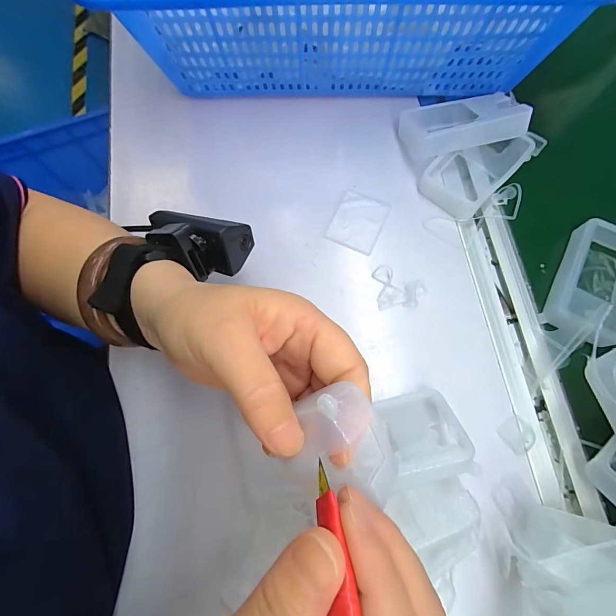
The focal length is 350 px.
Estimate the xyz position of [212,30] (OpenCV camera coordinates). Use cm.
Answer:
(-7.0, -20.4, 25.5)

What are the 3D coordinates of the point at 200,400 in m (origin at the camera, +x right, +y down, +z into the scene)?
(-0.084, 0.073, 0.271)

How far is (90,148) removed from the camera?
939 mm

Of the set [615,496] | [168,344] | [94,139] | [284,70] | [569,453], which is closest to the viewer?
[168,344]

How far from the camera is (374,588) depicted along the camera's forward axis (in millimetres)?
99

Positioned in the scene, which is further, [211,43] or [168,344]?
[211,43]

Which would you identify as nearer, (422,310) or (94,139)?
(422,310)

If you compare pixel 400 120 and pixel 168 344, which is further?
pixel 400 120

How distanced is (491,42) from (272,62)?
0.169 m

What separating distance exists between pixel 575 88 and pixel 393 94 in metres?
0.722

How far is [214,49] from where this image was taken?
271 mm

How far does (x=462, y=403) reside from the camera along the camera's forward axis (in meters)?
0.252

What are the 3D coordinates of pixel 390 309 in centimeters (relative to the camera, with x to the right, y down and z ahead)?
(6.6, 0.1, 27.5)

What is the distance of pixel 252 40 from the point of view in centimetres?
26.2

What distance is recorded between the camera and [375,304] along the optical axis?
27.7cm

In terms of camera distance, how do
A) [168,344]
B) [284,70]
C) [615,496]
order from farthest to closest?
[284,70] > [615,496] > [168,344]

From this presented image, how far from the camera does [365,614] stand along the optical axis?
96 millimetres

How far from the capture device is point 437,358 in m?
0.263

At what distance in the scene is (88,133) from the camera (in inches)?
36.00

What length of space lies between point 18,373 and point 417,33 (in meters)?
0.331

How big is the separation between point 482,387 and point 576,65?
87.8cm

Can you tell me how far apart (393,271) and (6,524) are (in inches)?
10.57

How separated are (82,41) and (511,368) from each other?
81.07 inches
